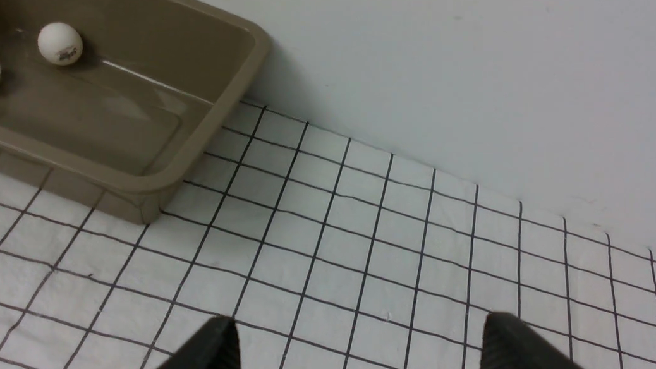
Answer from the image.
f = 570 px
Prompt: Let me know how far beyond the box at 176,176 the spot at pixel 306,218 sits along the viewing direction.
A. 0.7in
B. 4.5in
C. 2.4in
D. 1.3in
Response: B

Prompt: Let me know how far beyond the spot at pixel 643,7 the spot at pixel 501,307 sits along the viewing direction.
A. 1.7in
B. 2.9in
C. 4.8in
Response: B

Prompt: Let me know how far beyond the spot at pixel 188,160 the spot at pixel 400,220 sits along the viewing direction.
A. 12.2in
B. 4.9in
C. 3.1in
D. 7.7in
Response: B

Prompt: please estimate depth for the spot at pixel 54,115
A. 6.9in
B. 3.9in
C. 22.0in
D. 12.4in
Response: C

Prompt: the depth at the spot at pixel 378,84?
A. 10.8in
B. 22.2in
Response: B

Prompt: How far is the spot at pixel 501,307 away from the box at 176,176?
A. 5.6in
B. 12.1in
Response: B

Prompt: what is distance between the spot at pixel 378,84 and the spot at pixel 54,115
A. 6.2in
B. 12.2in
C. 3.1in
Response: B

